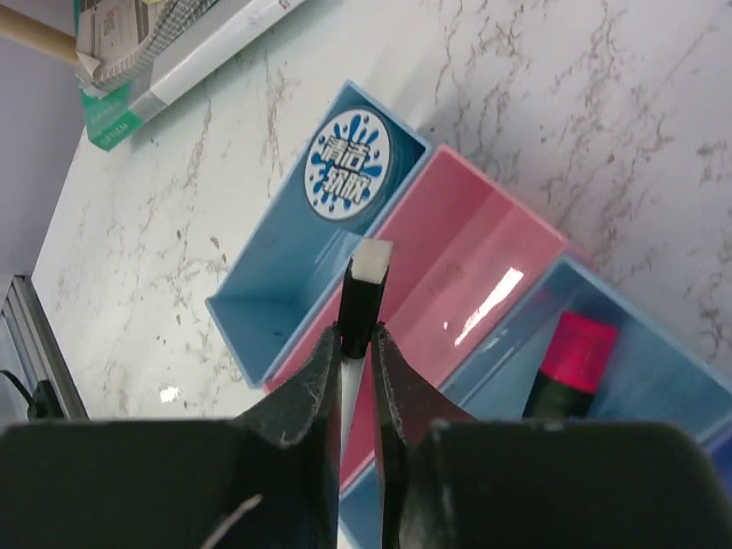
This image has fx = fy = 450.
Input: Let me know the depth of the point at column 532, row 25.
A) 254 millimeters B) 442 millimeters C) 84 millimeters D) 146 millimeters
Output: A
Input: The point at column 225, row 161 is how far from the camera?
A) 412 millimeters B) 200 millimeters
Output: A
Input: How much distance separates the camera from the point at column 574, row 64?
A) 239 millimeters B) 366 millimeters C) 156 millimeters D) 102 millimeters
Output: A
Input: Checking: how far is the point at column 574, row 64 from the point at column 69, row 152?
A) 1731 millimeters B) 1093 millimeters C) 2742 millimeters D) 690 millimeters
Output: D
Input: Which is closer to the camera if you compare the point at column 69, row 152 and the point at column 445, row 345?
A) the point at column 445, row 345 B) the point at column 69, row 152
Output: A
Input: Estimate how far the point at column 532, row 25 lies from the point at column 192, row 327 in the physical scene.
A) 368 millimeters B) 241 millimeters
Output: A
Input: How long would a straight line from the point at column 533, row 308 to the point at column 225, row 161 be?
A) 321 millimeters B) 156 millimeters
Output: A
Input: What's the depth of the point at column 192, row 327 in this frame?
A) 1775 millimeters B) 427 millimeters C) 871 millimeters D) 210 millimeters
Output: B
